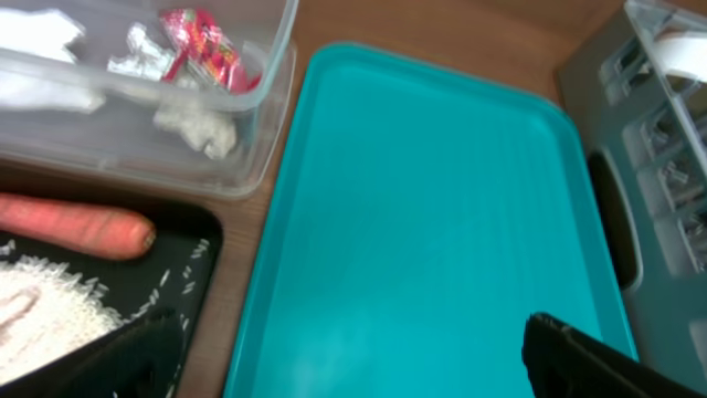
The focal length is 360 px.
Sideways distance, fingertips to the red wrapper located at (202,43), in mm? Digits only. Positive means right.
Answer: -135
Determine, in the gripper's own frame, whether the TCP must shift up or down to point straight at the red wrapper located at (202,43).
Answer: up
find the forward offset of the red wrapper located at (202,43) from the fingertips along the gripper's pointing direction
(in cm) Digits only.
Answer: 27.6
